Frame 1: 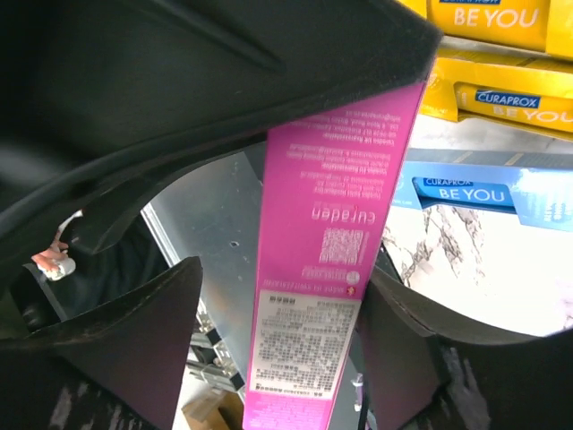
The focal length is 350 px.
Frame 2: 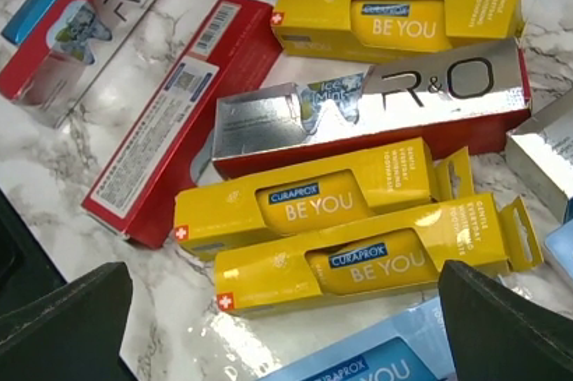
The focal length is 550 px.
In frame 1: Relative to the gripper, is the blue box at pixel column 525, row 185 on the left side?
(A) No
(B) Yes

(A) No

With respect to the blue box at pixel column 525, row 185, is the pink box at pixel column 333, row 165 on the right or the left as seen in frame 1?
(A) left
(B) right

(A) left

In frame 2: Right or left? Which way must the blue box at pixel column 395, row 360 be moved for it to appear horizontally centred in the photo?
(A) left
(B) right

(A) left

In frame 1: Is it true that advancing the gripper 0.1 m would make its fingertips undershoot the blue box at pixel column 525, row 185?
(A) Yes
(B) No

(B) No

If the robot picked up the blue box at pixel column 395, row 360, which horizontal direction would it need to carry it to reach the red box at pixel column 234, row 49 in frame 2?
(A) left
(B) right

(A) left

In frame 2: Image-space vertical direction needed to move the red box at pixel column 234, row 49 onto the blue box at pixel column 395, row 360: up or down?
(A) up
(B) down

(B) down

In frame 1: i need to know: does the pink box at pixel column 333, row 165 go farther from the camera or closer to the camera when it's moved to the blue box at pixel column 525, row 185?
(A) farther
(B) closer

(A) farther

